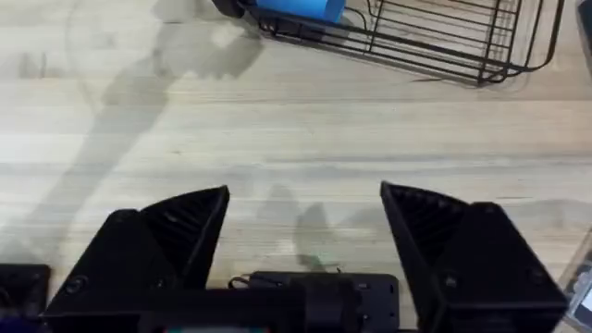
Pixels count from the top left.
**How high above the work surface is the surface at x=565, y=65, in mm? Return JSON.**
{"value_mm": 0}

